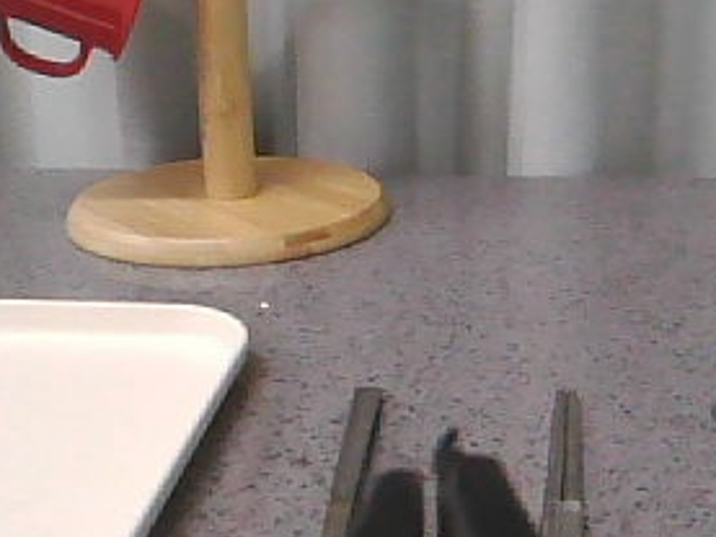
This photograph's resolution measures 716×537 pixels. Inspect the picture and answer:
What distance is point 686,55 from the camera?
65.3 centimetres

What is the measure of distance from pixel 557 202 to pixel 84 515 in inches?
13.21

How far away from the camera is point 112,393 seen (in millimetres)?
423

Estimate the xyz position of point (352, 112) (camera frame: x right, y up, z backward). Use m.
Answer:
(-0.003, 0.084, -0.677)

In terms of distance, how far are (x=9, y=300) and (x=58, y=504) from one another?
13.8 centimetres

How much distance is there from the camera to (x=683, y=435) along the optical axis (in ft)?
1.279

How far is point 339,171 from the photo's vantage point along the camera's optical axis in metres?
0.637

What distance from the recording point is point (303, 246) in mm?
552

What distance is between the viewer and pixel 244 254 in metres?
0.545

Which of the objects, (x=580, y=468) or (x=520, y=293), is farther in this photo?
(x=520, y=293)

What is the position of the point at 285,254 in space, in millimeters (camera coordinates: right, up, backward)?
(-31, 6, -549)

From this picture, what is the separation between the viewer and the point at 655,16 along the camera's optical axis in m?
0.649

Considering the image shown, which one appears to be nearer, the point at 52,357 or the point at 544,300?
the point at 52,357

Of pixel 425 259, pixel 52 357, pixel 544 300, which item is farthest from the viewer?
pixel 425 259

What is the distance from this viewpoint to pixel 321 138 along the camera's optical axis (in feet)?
2.252

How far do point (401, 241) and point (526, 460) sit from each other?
0.680 feet

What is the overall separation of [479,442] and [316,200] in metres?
0.227
